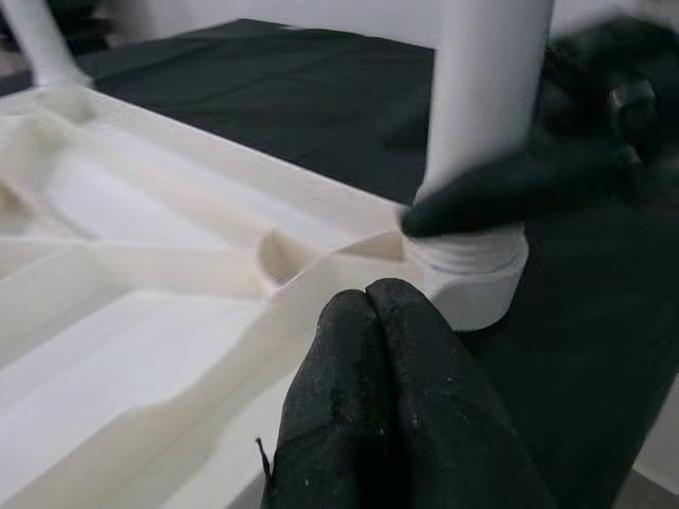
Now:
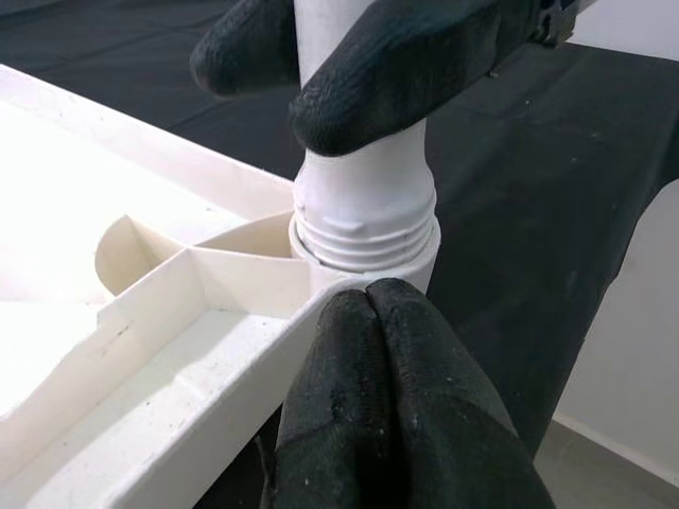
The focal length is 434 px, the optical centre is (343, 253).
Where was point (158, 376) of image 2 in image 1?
hidden
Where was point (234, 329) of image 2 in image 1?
hidden
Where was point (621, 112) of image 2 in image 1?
out of view
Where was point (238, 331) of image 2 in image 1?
hidden
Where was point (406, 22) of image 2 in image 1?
moved
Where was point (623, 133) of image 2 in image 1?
out of view
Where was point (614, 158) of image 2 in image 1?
out of view
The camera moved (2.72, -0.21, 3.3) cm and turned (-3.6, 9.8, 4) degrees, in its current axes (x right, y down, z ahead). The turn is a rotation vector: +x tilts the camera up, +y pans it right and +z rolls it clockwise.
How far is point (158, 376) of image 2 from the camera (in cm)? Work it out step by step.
Match in image 1: hidden, so can't triangulate
Depth: about 17.7 cm
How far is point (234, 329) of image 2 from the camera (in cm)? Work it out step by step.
Match in image 1: hidden, so can't triangulate
Depth: about 18.8 cm
